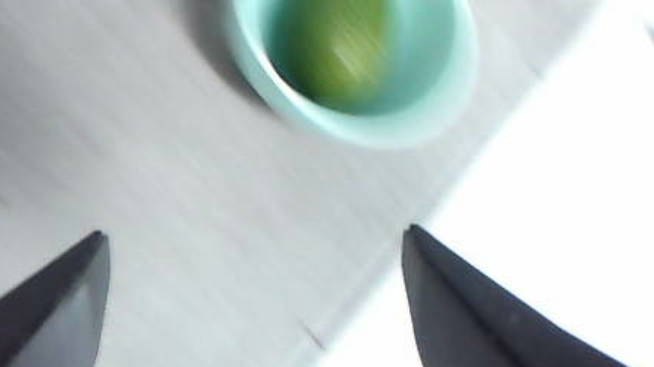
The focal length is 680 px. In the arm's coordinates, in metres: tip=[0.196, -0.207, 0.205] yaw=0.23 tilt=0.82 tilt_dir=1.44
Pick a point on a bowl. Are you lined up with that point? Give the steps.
Bowl: pixel (428, 45)
Spot straight below the gripper: (108, 319)
Offset right in the image ~ 0.144 m
Offset up in the image ~ 0.131 m
Image right, in the arm's axes = (cos(yaw), sin(yaw)) = (cos(0.23), sin(0.23)) = (0.974, 0.228)
Image up, in the arm's axes = (-sin(yaw), cos(yaw)) = (-0.228, 0.974)
Move = offset right * image right + offset up * image up = 0.144 * (0.974, 0.228) + 0.131 * (-0.228, 0.974) = (0.110, 0.160) m
Goal = tip + move = (0.196, -0.207) + (0.110, 0.160) = (0.306, -0.047) m
Length of the move = sqrt(0.110**2 + 0.160**2) = 0.194 m
Lined up (within 0.02 m)? 0.194 >= 0.02, so no
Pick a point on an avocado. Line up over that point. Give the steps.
Avocado: pixel (338, 35)
Spot straight below the gripper: (108, 319)
Offset right in the image ~ 0.088 m
Offset up in the image ~ 0.122 m
Image right, in the arm's axes = (cos(yaw), sin(yaw)) = (cos(0.23), sin(0.23)) = (0.974, 0.228)
Image up, in the arm's axes = (-sin(yaw), cos(yaw)) = (-0.228, 0.974)
Move = offset right * image right + offset up * image up = 0.088 * (0.974, 0.228) + 0.122 * (-0.228, 0.974) = (0.058, 0.139) m
Goal = tip + move = (0.196, -0.207) + (0.058, 0.139) = (0.254, -0.068) m
Length of the move = sqrt(0.058**2 + 0.139**2) = 0.151 m
Lined up already (within 0.02 m)? 0.151 >= 0.02, so no
